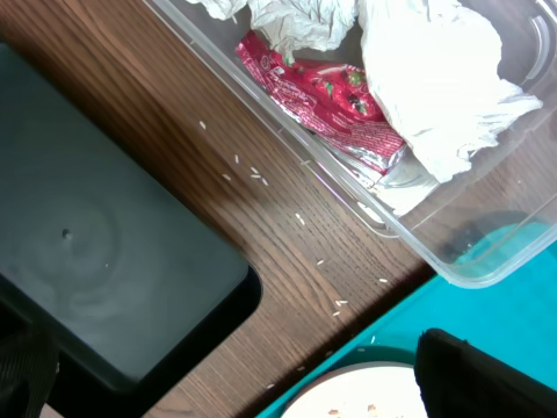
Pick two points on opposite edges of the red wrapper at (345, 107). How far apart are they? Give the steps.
True size ~ 12.0 cm
Opposite edges: (245, 37), (403, 147)
Size in pixels = sqrt((403 - 245)**2 + (147 - 37)**2) = 193 px
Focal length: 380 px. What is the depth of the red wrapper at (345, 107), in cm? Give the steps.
Depth = focal length * true size / size in pixels = 380 * 12.0 / 193 = 23.6 cm
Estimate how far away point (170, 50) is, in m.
0.263
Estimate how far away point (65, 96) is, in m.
0.271
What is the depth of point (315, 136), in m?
0.248
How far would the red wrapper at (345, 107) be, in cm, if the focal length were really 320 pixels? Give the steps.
Depth = focal length * true size / size in pixels = 320 * 12.0 / 193 = 19.9 cm
